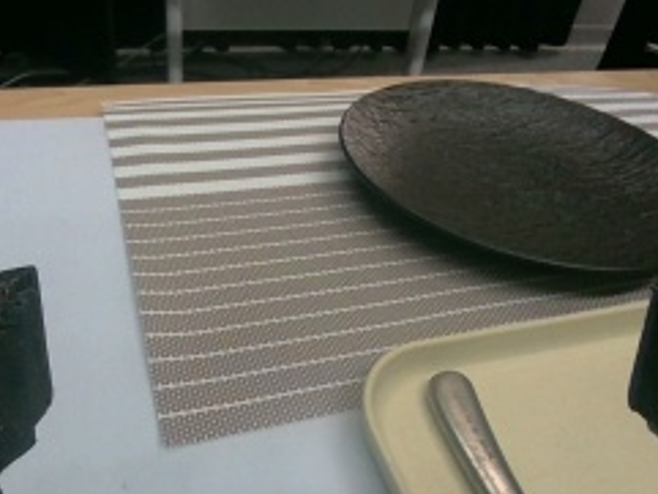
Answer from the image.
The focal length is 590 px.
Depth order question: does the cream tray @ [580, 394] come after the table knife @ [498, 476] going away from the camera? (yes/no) Yes.
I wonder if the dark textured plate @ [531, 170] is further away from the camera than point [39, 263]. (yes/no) Yes.
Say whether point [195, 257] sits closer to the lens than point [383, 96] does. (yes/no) Yes.
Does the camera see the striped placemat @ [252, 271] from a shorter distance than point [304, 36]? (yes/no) Yes.
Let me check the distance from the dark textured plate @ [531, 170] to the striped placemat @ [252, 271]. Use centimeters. 19.0 cm.
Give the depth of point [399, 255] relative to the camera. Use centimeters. 29.2 cm.
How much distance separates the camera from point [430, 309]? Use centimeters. 26.3 cm.
